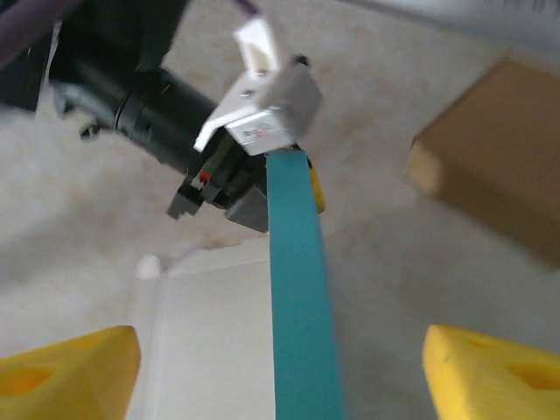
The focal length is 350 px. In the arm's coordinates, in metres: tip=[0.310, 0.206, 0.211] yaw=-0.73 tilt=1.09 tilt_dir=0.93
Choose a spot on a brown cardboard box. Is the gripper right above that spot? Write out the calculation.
Brown cardboard box: pixel (486, 157)
Where the gripper would land: (304, 381)
Error right in the image ~ 0.152 m
Error up in the image ~ 0.179 m
Image right, in the arm's axes = (cos(yaw), sin(yaw)) = (cos(-0.73), sin(-0.73)) = (0.745, -0.667)
Image up, in the arm's axes = (-sin(yaw), cos(yaw)) = (0.667, 0.745)
Move = error right * image right + error up * image up = 0.152 * (0.745, -0.667) + 0.179 * (0.667, 0.745) = (0.233, 0.032) m
New position = tip + move = (0.310, 0.206) + (0.233, 0.032) = (0.543, 0.238) m
Distance to move = sqrt(0.233**2 + 0.032**2) = 0.235 m
Lined up (within 0.02 m)? 0.235 >= 0.02, so no
